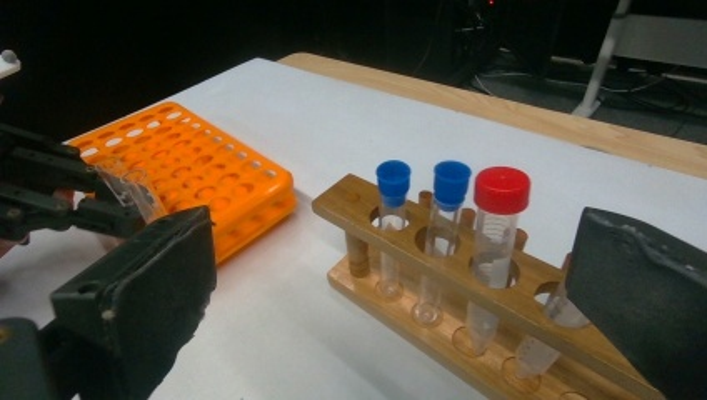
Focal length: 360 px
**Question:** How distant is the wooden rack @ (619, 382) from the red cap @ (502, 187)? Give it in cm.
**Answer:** 8.4 cm

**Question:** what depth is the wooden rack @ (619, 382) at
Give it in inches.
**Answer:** 5.3 in

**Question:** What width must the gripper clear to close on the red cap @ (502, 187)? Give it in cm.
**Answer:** 1.9 cm

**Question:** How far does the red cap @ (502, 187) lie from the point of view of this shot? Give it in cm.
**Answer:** 13.7 cm

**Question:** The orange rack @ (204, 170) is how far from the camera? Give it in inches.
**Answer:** 12.4 in

